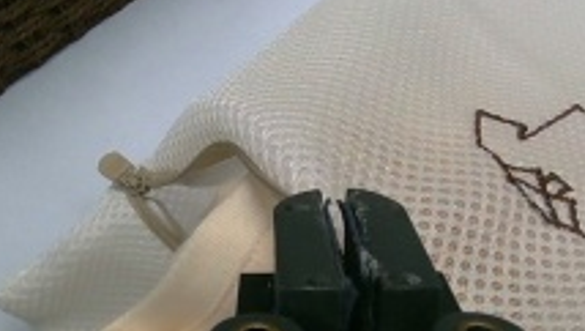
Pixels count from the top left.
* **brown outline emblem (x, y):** (575, 179)
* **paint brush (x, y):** not in frame
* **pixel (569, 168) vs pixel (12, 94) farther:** pixel (12, 94)
